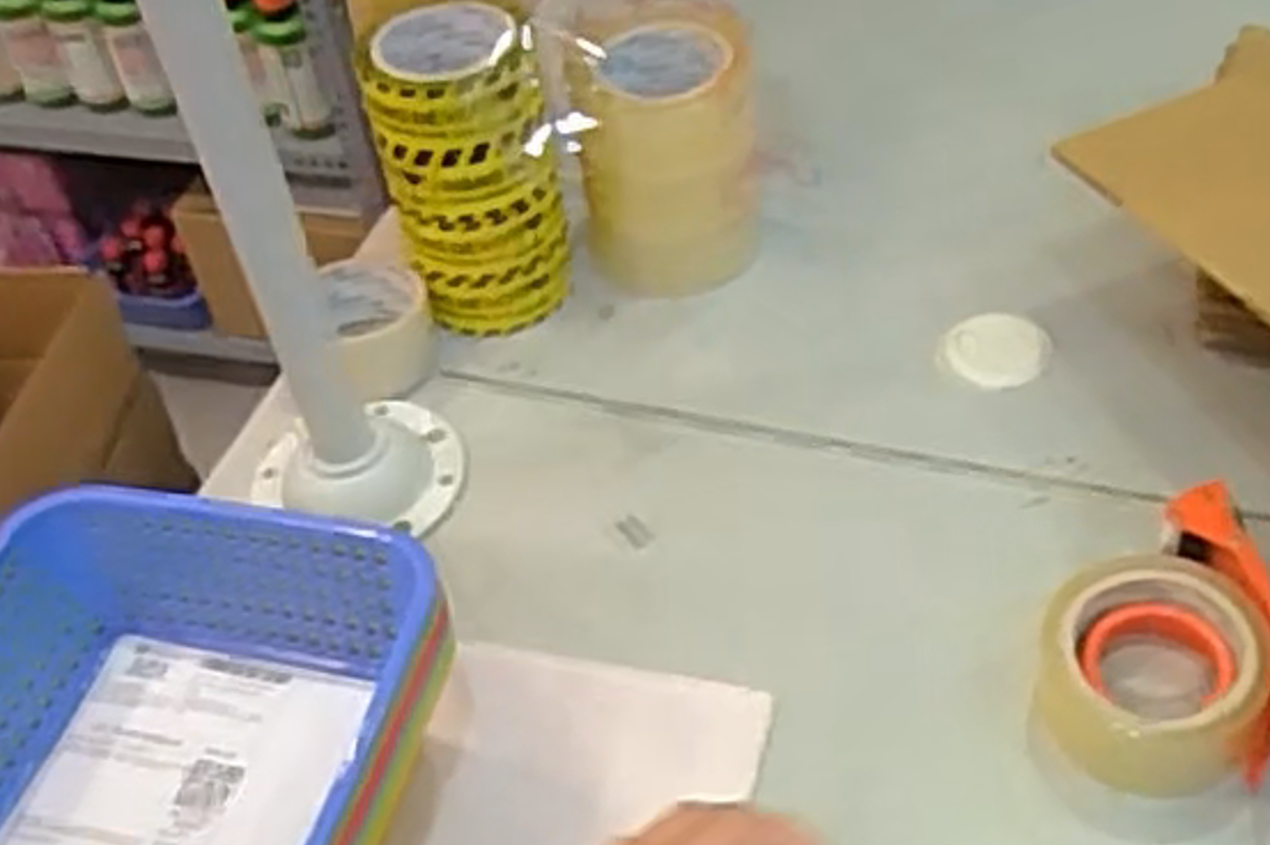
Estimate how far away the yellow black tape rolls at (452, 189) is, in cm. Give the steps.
Edges: (437, 4), (507, 336)
Actual span ≈ 21.5 cm
Span in pixels = √((507 - 437)² + (336 - 4)²) = 339 px
Focal length ≈ 1500 px
Distance = focal length · actual span / span in pixels = 1500 · 21.5 / 339 = 95.1 cm
